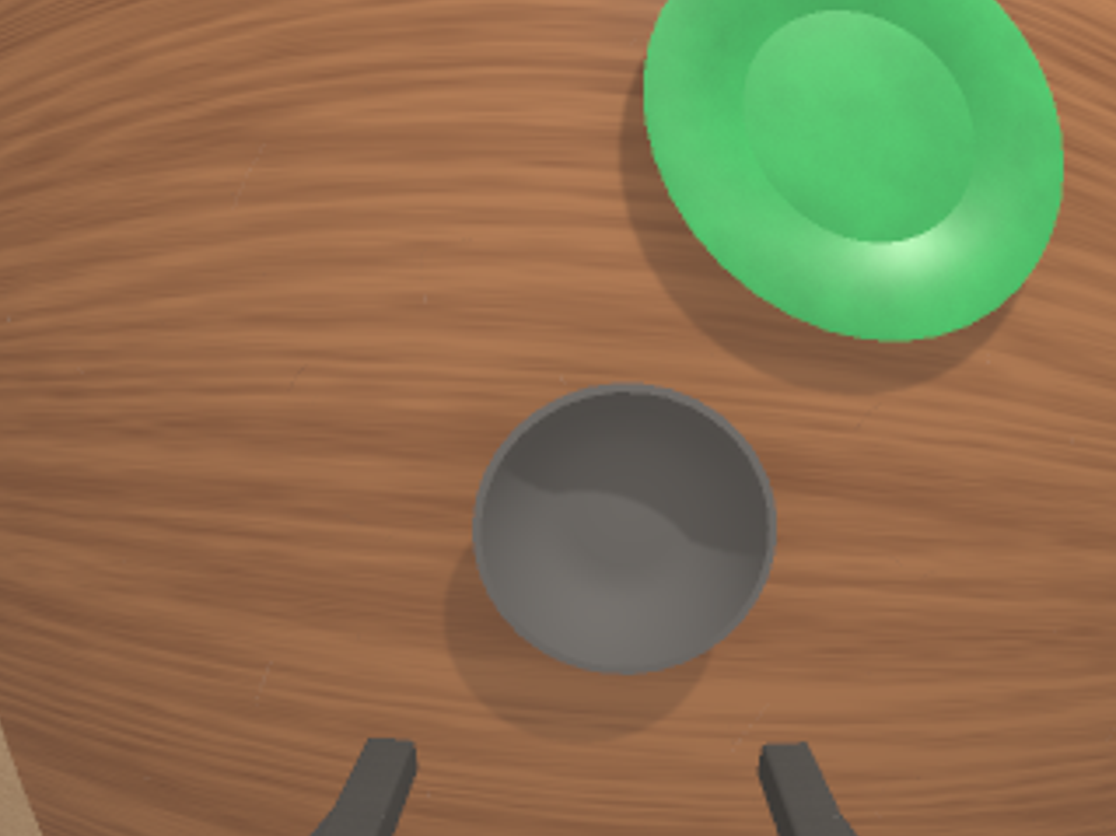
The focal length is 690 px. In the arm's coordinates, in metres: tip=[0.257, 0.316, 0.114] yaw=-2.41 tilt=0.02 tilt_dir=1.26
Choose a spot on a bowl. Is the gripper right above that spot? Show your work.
Bowl: pixel (624, 529)
Spot straight below the gripper: (597, 532)
Error right in the image: about 0.010 m
Error up in the image: about 0.002 m
Image right, in the arm's axes = (cos(yaw), sin(yaw)) = (cos(-2.41), sin(-2.41)) = (-0.744, -0.668)
Image up, in the arm's axes = (-sin(yaw), cos(yaw)) = (0.668, -0.744)
Move = error right * image right + error up * image up = 0.010 * (-0.744, -0.668) + 0.002 * (0.668, -0.744) = (-0.006, -0.008) m
Target = tip + move = (0.257, 0.316) + (-0.006, -0.008) = (0.251, 0.308) m
Length of the move = sqrt((-0.006)^2 + (-0.008)^2) = 0.010 m
Lined up (within 0.02 m)? 0.010 < 0.02, so yes
